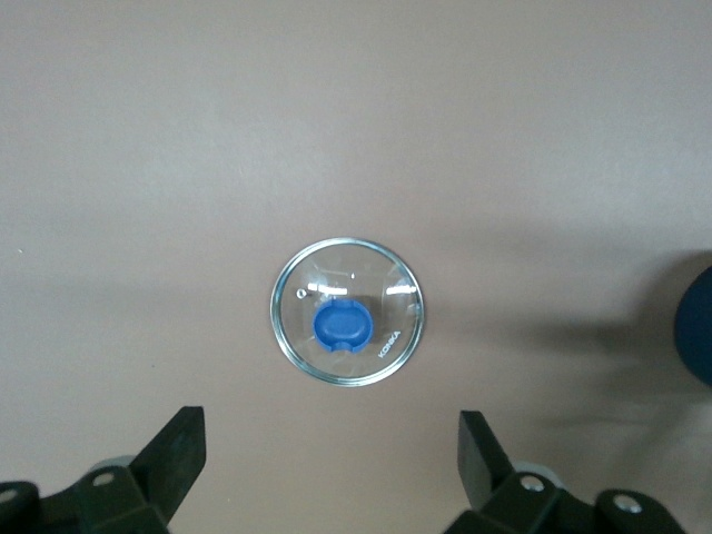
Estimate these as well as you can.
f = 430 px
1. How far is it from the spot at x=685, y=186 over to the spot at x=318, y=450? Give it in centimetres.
49.9
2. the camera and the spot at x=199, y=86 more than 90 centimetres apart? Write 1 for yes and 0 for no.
0
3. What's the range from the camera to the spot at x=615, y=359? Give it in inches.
18.8
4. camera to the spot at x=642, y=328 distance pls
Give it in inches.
18.5
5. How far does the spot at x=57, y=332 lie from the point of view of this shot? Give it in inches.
20.5
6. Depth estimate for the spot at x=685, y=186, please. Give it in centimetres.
44.1
